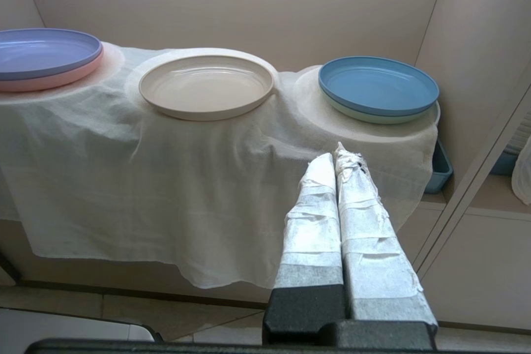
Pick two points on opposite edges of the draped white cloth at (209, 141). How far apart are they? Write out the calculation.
Real span ≈ 40.3 cm
Opposite edges: (186, 278), (226, 49)
Span in pixels = √((226 − 186)² + (278 − 49)²) = 232 px
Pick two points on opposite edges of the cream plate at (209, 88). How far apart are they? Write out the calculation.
Real span ≈ 19.8 cm
Opposite edges: (139, 88), (273, 88)
Span in pixels = 273 − 139 = 134 px
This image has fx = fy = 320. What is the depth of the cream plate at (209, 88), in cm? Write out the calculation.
Depth = focal length × real span / span in pixels = 320 × 19.8 / 134 = 47.3 cm
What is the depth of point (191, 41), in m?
0.64
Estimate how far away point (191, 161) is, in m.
0.44
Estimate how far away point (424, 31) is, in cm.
62.2
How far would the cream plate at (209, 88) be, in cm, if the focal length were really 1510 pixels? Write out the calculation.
Depth = focal length × real span / span in pixels = 1510 × 19.8 / 134 = 223.1 cm
